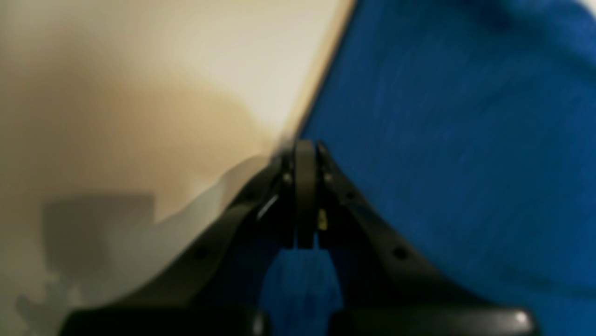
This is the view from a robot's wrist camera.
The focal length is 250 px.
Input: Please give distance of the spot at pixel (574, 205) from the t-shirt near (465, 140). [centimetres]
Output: Just about 10.0 cm.
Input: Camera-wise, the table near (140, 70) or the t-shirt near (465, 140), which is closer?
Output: The table is the nearer one.
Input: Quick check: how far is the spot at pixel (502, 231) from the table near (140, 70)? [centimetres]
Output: They're about 22.9 cm apart.
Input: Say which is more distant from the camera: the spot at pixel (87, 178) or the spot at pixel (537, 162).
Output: The spot at pixel (537, 162) is the farther one.
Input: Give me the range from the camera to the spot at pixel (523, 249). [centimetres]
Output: Roughly 16.4 cm from the viewpoint.
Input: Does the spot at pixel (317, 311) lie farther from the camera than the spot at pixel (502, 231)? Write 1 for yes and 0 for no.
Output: 0
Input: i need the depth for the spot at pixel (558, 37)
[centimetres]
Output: It's 17.0 cm away.
